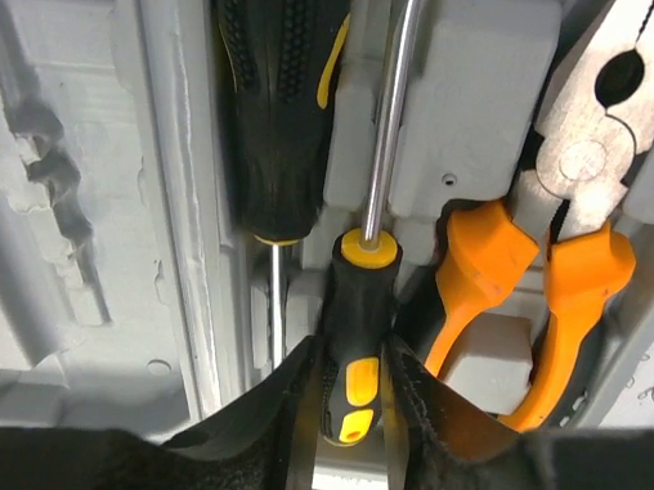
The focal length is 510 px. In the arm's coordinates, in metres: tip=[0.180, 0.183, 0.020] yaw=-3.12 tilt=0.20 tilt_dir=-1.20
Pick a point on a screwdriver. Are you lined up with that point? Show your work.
Screwdriver: at (355, 320)
Spot straight below the gripper: (350, 345)
Offset right in the picture ~ 0.001 m
Offset up in the picture ~ 0.016 m
Picture right, in the arm's axes = (cos(yaw), sin(yaw)) = (cos(-3.12), sin(-3.12)) = (-1.000, -0.022)
Picture up, in the arm's axes = (-sin(yaw), cos(yaw)) = (0.022, -1.000)
Move = offset right * picture right + offset up * picture up = 0.001 * (-1.000, -0.022) + 0.016 * (0.022, -1.000) = (-0.001, -0.016) m
Goal = tip + move = (0.180, 0.183) + (-0.001, -0.016) = (0.179, 0.167) m
Length of the move = sqrt((-0.001)**2 + (-0.016)**2) = 0.016 m
Lined up (within 0.02 m)? 0.016 < 0.02, so yes
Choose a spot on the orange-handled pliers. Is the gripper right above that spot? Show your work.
Orange-handled pliers: at (599, 115)
Spot straight below the gripper: (350, 345)
Offset right in the picture ~ 0.050 m
Offset up in the picture ~ 0.071 m
Picture right, in the arm's axes = (cos(yaw), sin(yaw)) = (cos(-3.12), sin(-3.12)) = (-1.000, -0.022)
Picture up, in the arm's axes = (-sin(yaw), cos(yaw)) = (0.022, -1.000)
Move = offset right * picture right + offset up * picture up = 0.050 * (-1.000, -0.022) + 0.071 * (0.022, -1.000) = (-0.048, -0.072) m
Goal = tip + move = (0.180, 0.183) + (-0.048, -0.072) = (0.132, 0.111) m
Length of the move = sqrt((-0.048)**2 + (-0.072)**2) = 0.087 m
Lined up (within 0.02 m)? 0.087 >= 0.02, so no
